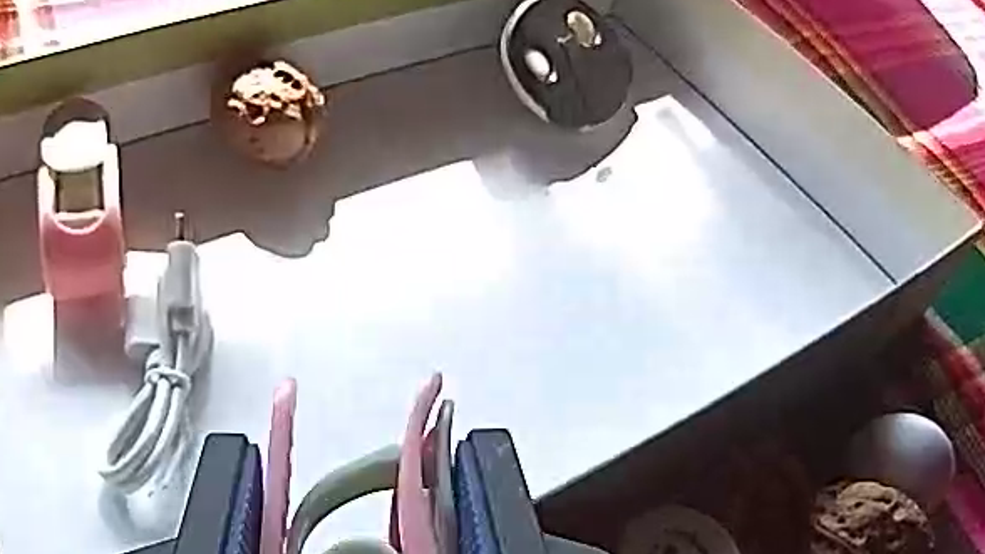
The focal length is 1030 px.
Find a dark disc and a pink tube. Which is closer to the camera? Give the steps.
Dark disc: at (567, 62), depth ≈ 28.7 cm
Pink tube: at (76, 220), depth ≈ 21.9 cm
Comparison: 21.9 < 28.7
Closer: pink tube
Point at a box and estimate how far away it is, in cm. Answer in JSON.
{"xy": [890, 168], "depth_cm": 25.6}
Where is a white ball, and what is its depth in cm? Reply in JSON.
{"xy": [905, 452], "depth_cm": 19.6}
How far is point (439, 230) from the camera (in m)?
0.257
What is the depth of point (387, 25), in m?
0.288
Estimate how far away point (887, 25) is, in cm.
37.0
